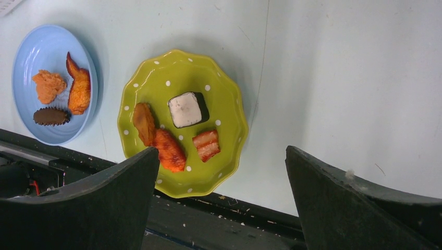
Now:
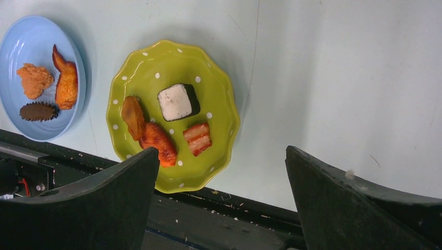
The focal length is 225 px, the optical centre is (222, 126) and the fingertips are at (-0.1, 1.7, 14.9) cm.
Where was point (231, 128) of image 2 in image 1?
[240, 135]
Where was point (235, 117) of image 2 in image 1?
[243, 125]
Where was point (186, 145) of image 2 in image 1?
[195, 151]
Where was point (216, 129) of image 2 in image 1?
[224, 136]
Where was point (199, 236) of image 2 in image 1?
[206, 241]
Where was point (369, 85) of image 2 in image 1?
[371, 92]
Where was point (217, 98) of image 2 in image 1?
[226, 106]
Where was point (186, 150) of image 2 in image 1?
[195, 156]
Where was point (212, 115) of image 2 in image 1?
[221, 122]
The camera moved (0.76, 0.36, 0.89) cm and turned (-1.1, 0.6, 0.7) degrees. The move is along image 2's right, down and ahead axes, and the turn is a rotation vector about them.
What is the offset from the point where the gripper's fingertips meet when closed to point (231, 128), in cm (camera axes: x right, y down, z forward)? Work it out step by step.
Match in image 1: (240, 135)
Lens distortion: small
With the camera's turn undone = (240, 135) rotated by (1.1, -0.6, -0.7) degrees = (238, 130)
Parallax in x = 238 − 231 = 7 px, too small to triangulate
Estimated depth ≈ 26.5 cm
Right of the camera = (x − centre x) × depth / focal length = (231 − 222) × 26.5 / 225 = 1.1 cm
Down from the camera = (y − centre y) × depth / focal length = (128 − 126) × 26.5 / 225 = 0.2 cm
Offset = (right, down, depth) − fingertips = (1.1, 0.2, 26.5) − (-0.1, 1.7, 14.9) = (1.2, -1.5, 11.6) cm
Would closing now pinch that exact spot? no
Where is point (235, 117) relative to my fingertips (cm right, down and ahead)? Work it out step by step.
Match in image 1: (243, 125)
Lens distortion: small
With the camera's turn undone = (243, 125) rotated by (1.1, -0.6, -0.7) degrees = (241, 120)
Parallax in x = 241 − 235 = 6 px, too small to triangulate
Estimated depth ≈ 25.5 cm
Right of the camera = (x − centre x) × depth / focal length = (235 − 222) × 25.5 / 225 = 1.5 cm
Down from the camera = (y − centre y) × depth / focal length = (117 − 126) × 25.5 / 225 = -1.0 cm
Offset = (right, down, depth) − fingertips = (1.5, -1.0, 25.5) − (-0.1, 1.7, 14.9) = (1.6, -2.7, 10.6) cm
Would closing now pinch that exact spot? no
